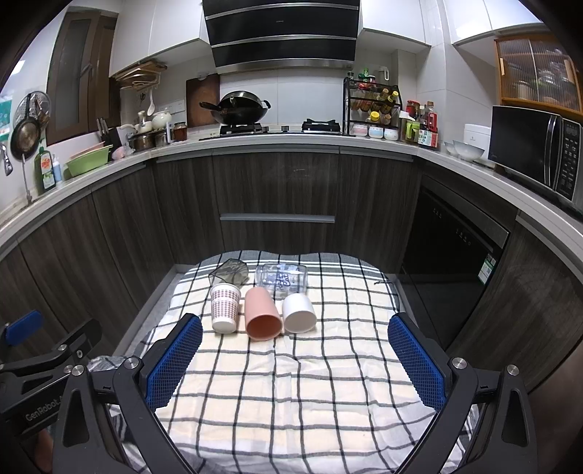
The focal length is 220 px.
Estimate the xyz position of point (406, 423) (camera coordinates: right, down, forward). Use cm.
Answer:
(18.7, 28.9, 25.9)

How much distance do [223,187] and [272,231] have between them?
33.5 cm

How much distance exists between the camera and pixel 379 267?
1213 millimetres

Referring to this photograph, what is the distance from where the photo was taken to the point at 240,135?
36.38 inches

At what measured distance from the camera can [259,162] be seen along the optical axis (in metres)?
0.958

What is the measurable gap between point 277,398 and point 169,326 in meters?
0.295

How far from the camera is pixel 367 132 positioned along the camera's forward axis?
1097 mm

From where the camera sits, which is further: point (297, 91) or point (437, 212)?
point (297, 91)

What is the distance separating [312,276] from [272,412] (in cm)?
38.2

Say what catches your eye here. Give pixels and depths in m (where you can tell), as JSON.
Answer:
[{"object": "white cup", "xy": [299, 313], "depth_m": 0.423}, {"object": "dark glass", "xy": [229, 275]}, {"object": "pink cup", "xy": [262, 314], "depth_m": 0.402}, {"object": "clear glass", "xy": [281, 278]}, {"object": "dotted cup", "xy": [225, 308], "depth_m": 0.435}]

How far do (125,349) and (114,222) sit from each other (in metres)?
0.615

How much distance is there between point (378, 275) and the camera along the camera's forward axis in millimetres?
610

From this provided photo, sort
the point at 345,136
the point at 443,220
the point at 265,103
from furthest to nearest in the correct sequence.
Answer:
the point at 265,103 > the point at 345,136 > the point at 443,220

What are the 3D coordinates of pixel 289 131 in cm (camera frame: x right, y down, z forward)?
(-2.9, -58.2, 98.7)

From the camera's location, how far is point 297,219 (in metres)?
1.097

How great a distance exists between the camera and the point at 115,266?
2.533ft

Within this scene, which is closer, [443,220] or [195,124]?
[443,220]

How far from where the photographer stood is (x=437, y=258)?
77.9 cm
